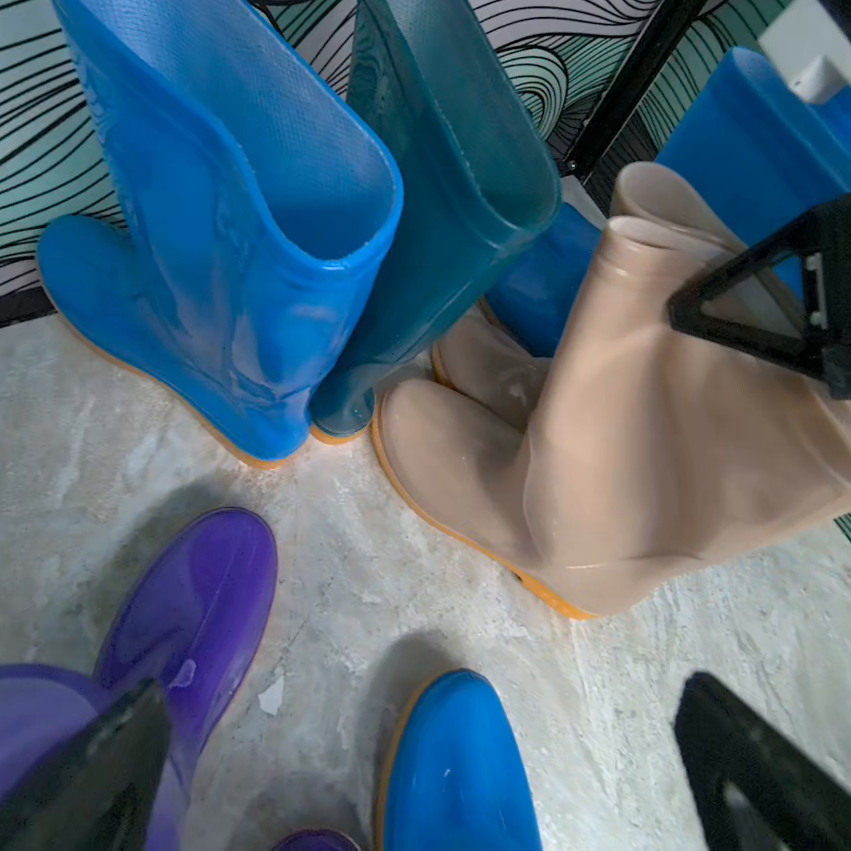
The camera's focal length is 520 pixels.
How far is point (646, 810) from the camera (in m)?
0.377
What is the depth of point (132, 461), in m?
0.369
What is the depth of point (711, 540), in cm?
27.6
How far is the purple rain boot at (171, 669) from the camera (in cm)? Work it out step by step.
Real size ≈ 8.0 cm
Edge pixels: (103, 642), (233, 694)
Apparent size = √((233 − 103)² + (694 − 642)²) = 140 px
Depth = focal length × real size / apparent size = 520 × 8.0 / 140 = 29.7 cm
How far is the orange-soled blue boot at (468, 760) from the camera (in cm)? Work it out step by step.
Real size ≈ 8.2 cm
Edge pixels: (386, 760), (521, 760)
Apparent size = 521 − 386 = 135 px
Depth = focal length × real size / apparent size = 520 × 8.2 / 135 = 31.6 cm
